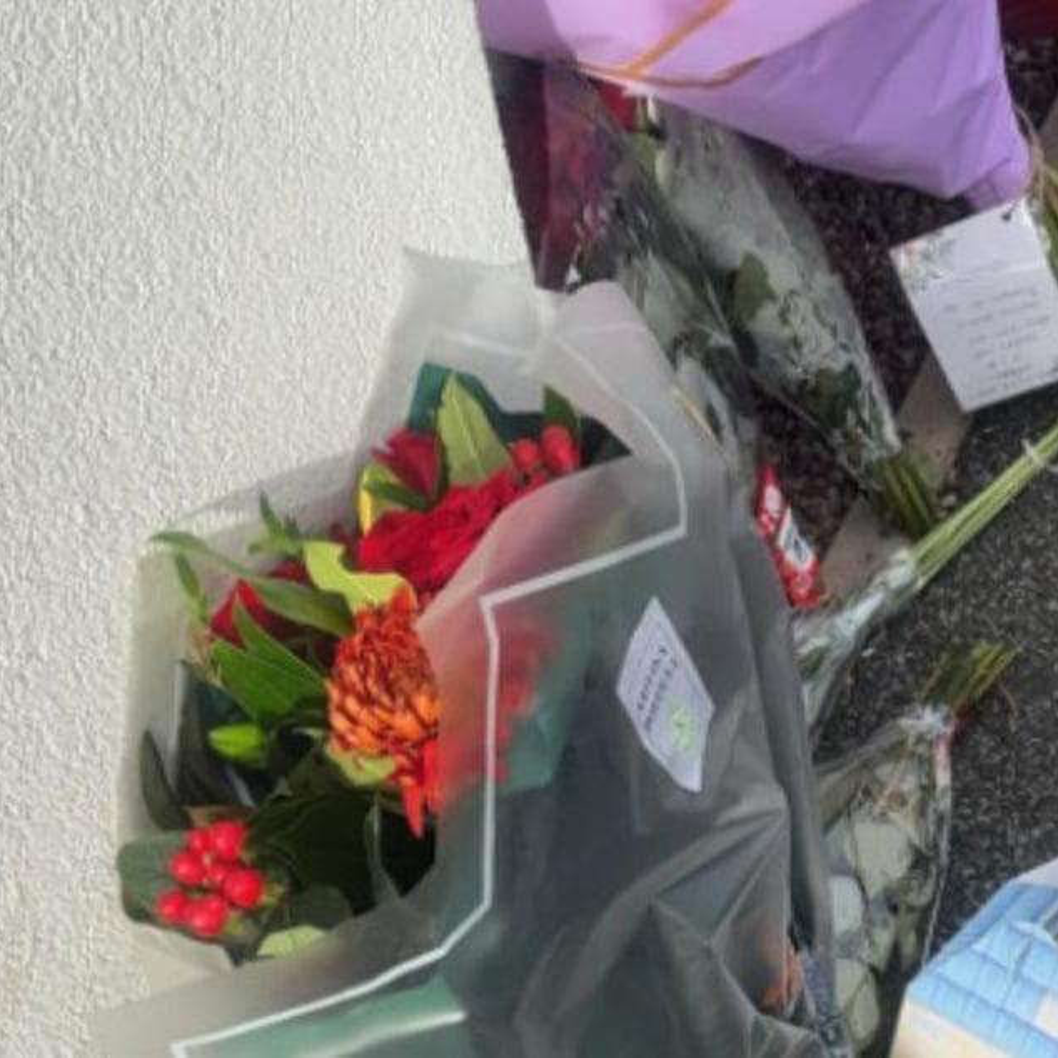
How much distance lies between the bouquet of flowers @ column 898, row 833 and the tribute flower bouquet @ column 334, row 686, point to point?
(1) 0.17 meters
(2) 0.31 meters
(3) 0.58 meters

3

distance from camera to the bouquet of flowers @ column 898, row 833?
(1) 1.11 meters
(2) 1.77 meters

2

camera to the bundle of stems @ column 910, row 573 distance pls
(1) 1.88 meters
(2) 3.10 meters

1

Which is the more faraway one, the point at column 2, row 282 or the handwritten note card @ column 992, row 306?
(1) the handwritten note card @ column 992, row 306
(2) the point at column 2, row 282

1

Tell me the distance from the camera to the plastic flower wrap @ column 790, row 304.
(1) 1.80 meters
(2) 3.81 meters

1

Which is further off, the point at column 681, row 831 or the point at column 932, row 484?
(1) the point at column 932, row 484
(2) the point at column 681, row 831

1

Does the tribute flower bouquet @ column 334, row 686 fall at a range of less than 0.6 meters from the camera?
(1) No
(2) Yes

1

